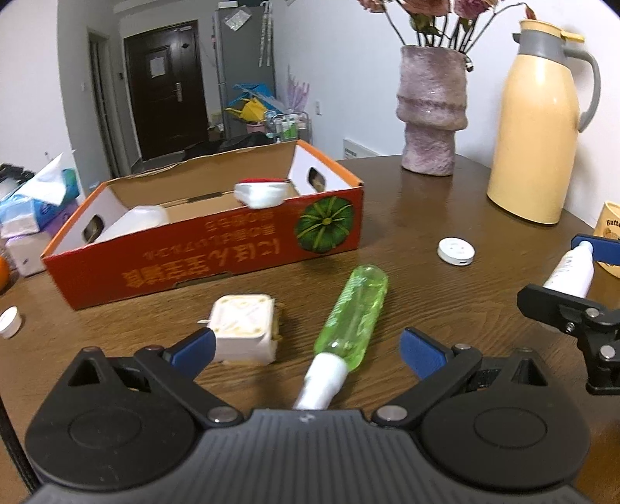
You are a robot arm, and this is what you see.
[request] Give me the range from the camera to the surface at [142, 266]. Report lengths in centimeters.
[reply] 23.1
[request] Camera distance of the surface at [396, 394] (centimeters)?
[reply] 16.4
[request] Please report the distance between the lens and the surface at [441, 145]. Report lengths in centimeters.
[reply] 44.8
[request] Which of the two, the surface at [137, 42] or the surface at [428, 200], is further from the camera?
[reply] surface at [137, 42]
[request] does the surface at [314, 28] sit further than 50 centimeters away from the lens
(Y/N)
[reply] Y
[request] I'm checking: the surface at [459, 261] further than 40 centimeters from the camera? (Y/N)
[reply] N
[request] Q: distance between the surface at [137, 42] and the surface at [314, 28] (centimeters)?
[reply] 344.2
